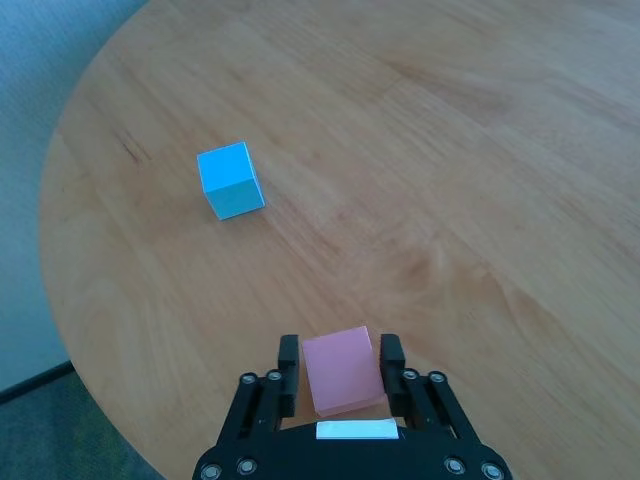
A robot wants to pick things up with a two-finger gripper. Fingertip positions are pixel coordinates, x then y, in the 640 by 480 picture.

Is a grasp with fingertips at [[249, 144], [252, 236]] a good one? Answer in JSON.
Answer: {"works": true}

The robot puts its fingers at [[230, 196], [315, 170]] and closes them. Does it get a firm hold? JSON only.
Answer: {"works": false, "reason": "finger_hits_object"}

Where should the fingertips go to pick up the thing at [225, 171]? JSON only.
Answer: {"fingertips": [[196, 201], [276, 177]]}

